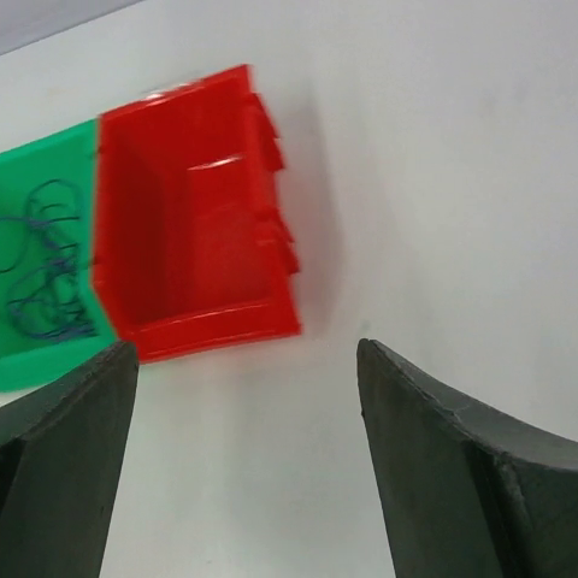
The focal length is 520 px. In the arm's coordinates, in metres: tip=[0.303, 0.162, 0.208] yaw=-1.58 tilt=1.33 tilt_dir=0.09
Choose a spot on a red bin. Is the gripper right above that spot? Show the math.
Red bin: at (193, 258)
Where the gripper would land: (364, 439)
Gap right in the picture ≈ -0.118 m
Gap up in the picture ≈ 0.142 m
Picture right, in the arm's axes = (cos(yaw), sin(yaw)) = (cos(-1.58), sin(-1.58)) = (-0.009, -1.000)
Picture up, in the arm's axes = (-sin(yaw), cos(yaw)) = (1.000, -0.009)
Move = gap right × picture right + gap up × picture up = -0.118 × (-0.009, -1.000) + 0.142 × (1.000, -0.009) = (0.143, 0.117) m
New position = tip + move = (0.303, 0.162) + (0.143, 0.117) = (0.446, 0.279) m
Distance to move = √(0.143² + 0.117²) = 0.185 m
Lined up (within 0.02 m)? 0.185 ≥ 0.02, so no
